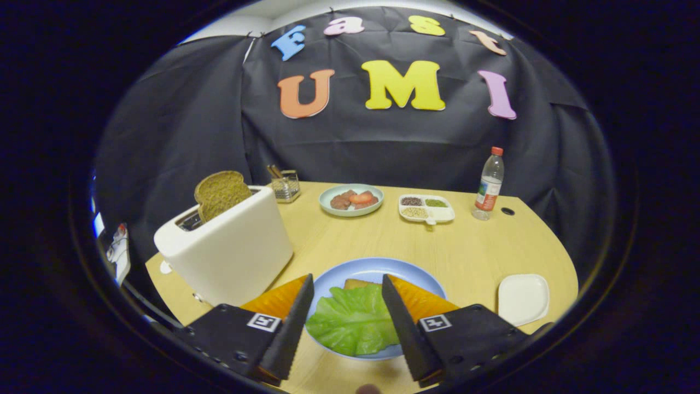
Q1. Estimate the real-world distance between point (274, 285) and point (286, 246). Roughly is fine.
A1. 4 in

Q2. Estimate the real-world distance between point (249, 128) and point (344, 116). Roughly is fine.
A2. 23 in

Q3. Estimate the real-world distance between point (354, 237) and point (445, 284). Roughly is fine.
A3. 9 in

